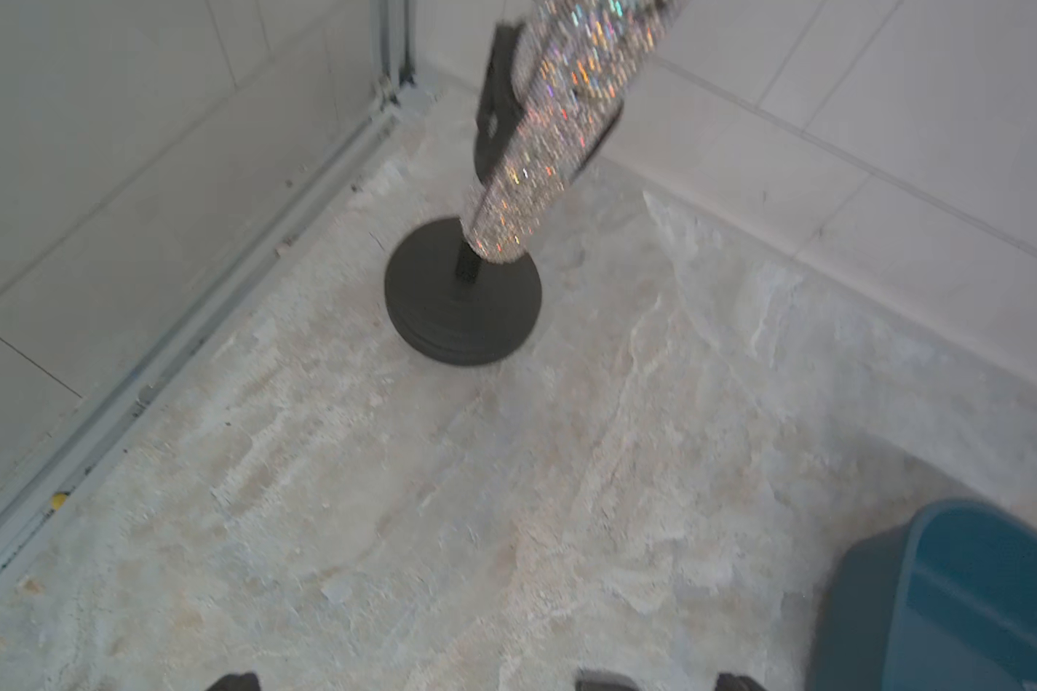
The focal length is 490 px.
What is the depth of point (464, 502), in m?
0.295
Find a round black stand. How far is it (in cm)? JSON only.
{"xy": [462, 290], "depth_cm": 33.0}
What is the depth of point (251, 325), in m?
0.319
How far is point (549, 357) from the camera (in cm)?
34.0
